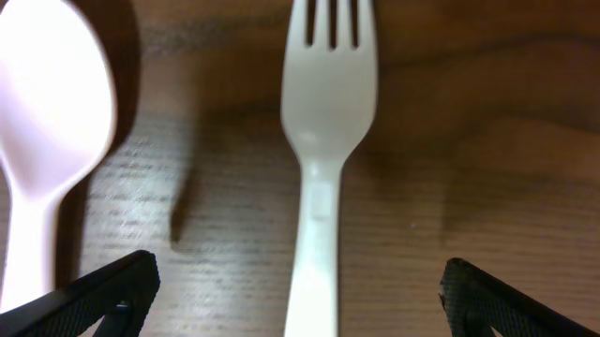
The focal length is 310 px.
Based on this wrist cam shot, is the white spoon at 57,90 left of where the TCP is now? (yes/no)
yes
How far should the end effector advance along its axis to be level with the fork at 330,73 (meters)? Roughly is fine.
approx. 0.02 m
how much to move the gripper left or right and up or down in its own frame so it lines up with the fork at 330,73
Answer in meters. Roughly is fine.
0.01 m right; 0.06 m up
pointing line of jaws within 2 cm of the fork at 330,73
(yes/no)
no
